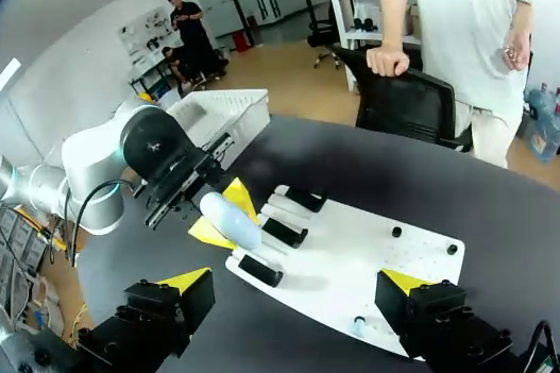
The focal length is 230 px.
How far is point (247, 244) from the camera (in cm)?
16.3
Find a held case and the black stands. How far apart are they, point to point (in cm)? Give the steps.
Held case: pixel (228, 221), depth ≈ 15.0 cm
Black stands: pixel (284, 232), depth ≈ 28.8 cm
Difference across the image ≈ 4.1 cm
Depth difference = 28.8 - 15.0 = 13.8 cm
Total distance = √(difference across the image² + depth difference²) = √(4.1² + 13.8²) = 14.4 cm
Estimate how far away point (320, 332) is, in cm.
22.9
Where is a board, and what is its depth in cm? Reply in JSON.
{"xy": [346, 266], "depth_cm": 26.4}
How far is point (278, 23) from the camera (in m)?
3.329
